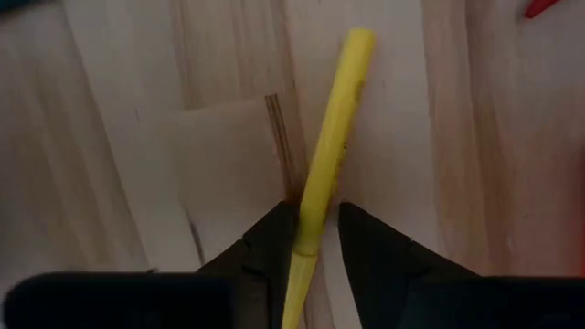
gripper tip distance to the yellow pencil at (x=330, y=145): 3.1 cm
